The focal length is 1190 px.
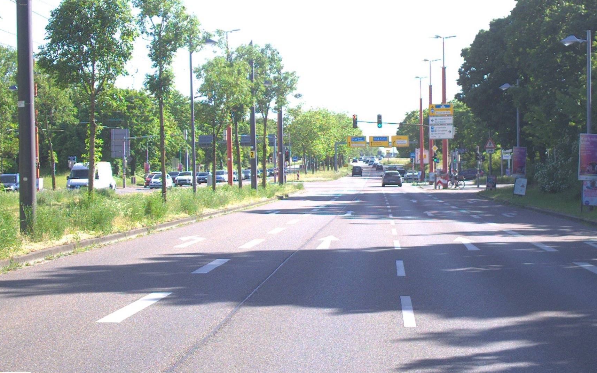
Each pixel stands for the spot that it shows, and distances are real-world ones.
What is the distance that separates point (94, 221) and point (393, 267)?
8.79 m

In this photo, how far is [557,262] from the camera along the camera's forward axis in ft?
65.4

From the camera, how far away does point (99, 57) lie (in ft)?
96.0

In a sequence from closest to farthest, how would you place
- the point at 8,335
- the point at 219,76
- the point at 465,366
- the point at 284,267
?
the point at 465,366 → the point at 8,335 → the point at 284,267 → the point at 219,76

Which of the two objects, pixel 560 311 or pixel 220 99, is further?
pixel 220 99

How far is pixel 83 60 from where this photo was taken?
1111 inches

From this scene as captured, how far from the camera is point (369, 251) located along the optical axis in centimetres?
2195

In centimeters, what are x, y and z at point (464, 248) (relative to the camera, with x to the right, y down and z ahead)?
(318, 119, 2288)

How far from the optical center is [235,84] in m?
47.7

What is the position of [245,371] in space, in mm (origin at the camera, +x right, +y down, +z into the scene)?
(-397, 1380, 8957)

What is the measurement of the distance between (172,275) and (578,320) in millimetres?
6635

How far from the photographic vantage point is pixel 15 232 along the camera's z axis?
60.7 ft

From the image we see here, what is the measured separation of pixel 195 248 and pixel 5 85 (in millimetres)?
38469

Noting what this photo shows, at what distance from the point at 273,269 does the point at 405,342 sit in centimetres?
779

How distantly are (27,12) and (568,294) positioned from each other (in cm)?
1254

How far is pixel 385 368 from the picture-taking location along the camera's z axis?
9.10 meters

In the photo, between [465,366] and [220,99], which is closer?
[465,366]

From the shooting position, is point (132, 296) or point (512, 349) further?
point (132, 296)

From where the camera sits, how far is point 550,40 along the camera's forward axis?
56.7 meters

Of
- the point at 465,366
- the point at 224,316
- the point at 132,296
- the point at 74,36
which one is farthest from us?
the point at 74,36

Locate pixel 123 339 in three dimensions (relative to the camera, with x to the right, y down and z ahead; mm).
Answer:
(-1550, 1345, 10538)

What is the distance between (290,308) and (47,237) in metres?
9.79

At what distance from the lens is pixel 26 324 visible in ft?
37.7
